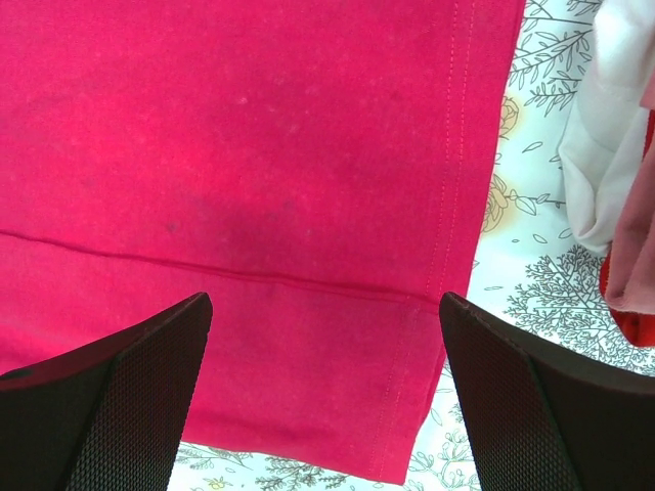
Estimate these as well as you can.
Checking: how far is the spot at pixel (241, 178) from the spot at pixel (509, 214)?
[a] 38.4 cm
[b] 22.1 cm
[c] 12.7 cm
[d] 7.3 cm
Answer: c
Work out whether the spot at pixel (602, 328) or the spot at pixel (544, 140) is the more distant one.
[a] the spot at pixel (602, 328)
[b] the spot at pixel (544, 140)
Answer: a
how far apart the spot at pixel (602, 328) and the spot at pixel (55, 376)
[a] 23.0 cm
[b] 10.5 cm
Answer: a
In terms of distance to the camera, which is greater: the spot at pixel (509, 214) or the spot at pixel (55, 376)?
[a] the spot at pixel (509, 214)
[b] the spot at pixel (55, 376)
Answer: a
